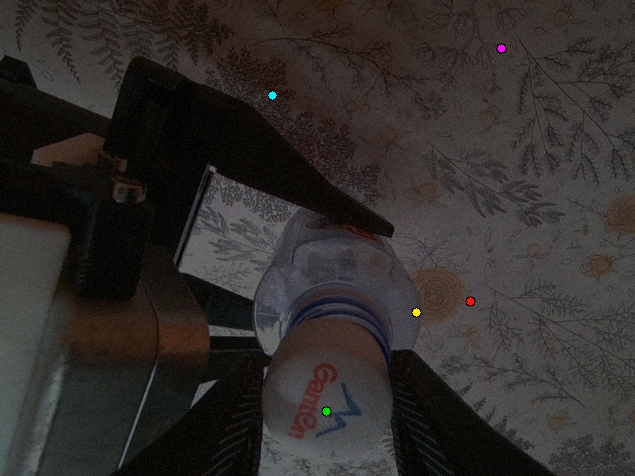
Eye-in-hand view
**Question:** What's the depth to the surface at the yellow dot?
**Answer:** around 12.7 centimetres

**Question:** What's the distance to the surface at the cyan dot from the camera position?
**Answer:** around 25.5 centimetres

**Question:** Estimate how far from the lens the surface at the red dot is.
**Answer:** around 28.6 centimetres

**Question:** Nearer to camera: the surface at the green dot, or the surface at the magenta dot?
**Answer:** the surface at the green dot

